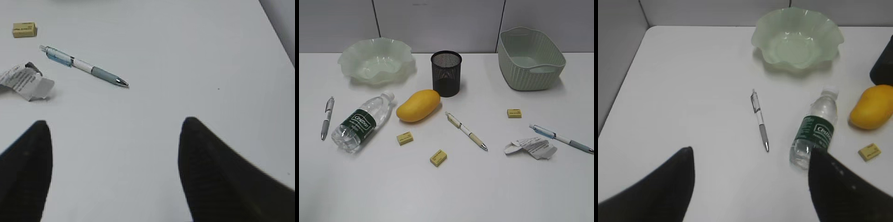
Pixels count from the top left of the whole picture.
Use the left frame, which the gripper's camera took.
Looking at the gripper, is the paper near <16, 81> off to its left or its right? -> left
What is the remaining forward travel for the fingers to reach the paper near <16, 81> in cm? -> 26.1
